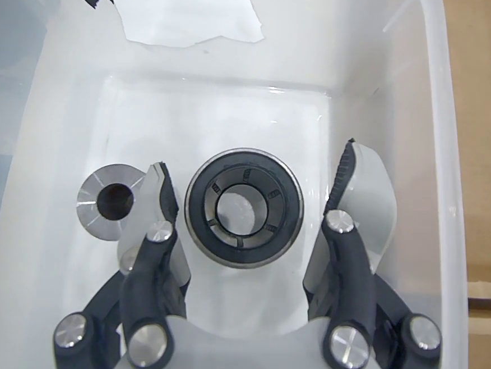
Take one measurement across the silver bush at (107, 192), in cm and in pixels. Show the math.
Actual span ≈ 3.7 cm
Edge pixels: (90, 234), (120, 163)
Span in pixels = sqrt((120 - 90)^2 + (234 - 163)^2) = 77 px
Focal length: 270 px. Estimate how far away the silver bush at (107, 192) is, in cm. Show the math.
Distance from the camera = focal length * actual span / span in pixels = 270 * 3.7 / 77 = 13.0 cm
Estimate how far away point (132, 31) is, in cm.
15.3
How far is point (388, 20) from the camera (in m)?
0.131
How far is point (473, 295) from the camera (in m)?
0.118
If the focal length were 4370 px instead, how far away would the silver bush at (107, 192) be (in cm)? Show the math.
Distance from the camera = focal length * actual span / span in pixels = 4370 * 3.7 / 77 = 210.0 cm
